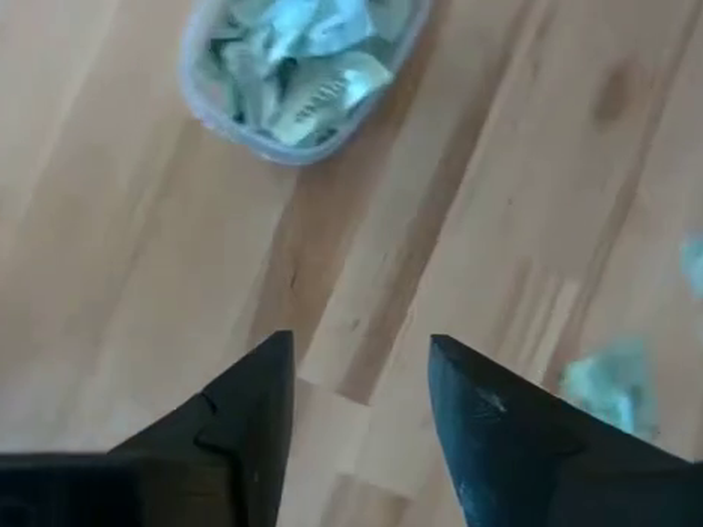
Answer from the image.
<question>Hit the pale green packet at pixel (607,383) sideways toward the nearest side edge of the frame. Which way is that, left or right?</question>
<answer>right</answer>
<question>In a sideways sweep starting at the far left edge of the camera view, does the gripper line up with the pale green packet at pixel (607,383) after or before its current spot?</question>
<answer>after</answer>
